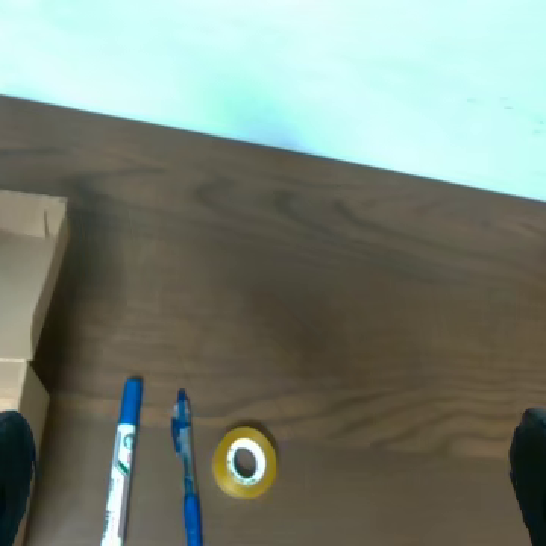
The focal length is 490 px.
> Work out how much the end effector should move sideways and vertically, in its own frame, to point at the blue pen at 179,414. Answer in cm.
Left: 8.2cm, down: 23.0cm.
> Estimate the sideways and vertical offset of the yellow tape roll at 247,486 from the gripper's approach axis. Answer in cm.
Left: 1.9cm, down: 26.7cm.
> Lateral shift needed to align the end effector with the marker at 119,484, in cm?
Left: 12.2cm.
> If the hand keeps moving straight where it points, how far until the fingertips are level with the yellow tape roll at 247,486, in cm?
Approx. 23.0cm.
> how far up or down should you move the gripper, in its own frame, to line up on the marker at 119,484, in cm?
Down: 25.0cm.
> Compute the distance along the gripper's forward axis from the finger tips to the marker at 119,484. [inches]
Approx. 8.5in.
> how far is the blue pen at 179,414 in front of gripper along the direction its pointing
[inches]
Approx. 10.9in.
